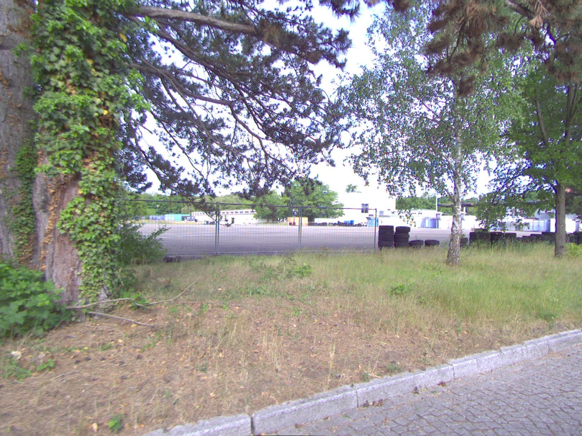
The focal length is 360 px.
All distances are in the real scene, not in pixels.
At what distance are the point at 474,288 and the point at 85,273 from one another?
5712 mm

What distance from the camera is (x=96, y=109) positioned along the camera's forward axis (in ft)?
12.4

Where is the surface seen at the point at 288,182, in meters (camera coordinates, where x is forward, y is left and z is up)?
(11.20, 0.06, 1.08)

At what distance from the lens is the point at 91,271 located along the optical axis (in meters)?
3.88

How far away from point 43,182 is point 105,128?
33.3 inches

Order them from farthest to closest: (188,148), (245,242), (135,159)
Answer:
(245,242), (188,148), (135,159)

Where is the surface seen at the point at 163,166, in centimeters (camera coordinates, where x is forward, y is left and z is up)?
(1082, 385, 148)

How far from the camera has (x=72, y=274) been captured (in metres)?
3.75

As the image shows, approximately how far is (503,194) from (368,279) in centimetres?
1018

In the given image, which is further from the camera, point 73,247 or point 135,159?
point 135,159

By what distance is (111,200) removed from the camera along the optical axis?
159 inches

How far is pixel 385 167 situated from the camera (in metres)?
12.0

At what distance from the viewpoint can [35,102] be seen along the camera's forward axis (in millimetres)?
4146

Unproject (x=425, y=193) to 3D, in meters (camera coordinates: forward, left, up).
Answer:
(13.34, -4.99, 0.87)

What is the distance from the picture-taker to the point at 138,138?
10191mm

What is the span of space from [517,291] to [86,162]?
6.87m

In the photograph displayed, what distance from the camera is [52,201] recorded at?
375 cm

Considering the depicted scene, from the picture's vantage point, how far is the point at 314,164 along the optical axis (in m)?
11.0

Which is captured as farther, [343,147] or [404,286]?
[343,147]

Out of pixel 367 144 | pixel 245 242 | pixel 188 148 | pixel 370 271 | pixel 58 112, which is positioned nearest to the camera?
pixel 58 112

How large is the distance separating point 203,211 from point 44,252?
24.3 ft

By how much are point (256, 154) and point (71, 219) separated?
698 centimetres
